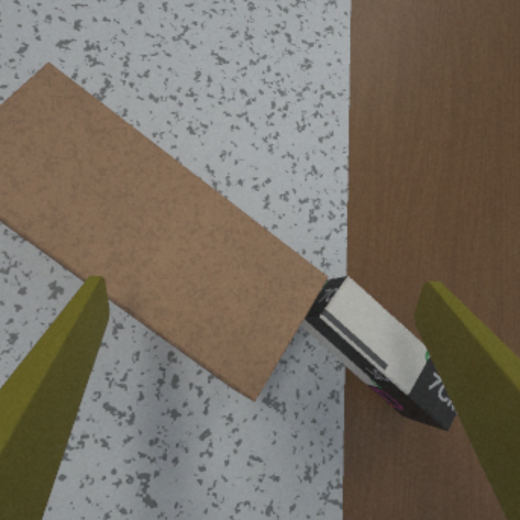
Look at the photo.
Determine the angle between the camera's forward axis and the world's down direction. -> 21°
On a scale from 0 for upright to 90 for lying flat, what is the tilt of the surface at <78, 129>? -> 90°
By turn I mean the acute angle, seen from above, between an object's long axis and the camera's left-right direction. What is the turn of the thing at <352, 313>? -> 39°
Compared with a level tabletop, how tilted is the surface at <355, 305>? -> 0°
